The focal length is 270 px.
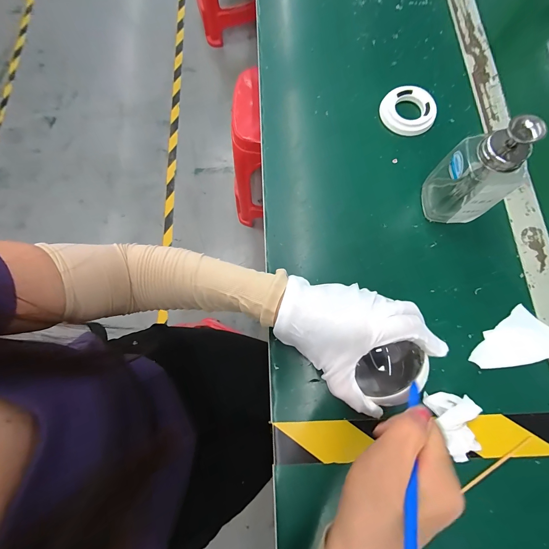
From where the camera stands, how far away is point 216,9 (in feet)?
4.579

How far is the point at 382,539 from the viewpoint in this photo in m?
0.147

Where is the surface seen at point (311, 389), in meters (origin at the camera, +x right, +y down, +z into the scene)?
(0.040, 0.124, 0.288)

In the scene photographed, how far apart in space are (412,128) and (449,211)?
136 millimetres

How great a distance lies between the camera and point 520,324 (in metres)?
0.297

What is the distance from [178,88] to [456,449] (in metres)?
1.791

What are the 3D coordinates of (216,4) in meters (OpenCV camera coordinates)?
(-0.298, -1.396, 1.382)

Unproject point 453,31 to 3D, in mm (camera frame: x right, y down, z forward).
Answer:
(278, -377, 415)

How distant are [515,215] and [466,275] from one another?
0.107m

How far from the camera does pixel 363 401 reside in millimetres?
226

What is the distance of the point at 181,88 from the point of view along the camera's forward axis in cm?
145.8

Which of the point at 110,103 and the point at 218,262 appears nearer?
the point at 218,262

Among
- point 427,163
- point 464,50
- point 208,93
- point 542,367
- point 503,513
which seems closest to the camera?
point 503,513

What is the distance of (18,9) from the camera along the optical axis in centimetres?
170.0

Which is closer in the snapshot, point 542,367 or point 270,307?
point 270,307

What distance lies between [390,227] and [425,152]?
12.5 centimetres

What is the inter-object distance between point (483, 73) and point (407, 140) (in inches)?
6.58

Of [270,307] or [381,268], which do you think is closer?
[270,307]

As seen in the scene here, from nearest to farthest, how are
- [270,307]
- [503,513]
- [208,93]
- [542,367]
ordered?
[270,307], [503,513], [542,367], [208,93]

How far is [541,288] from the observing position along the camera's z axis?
1.011 ft

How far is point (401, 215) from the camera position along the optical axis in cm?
33.6

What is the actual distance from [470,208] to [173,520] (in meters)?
0.528

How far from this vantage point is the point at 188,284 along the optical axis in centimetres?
27.3
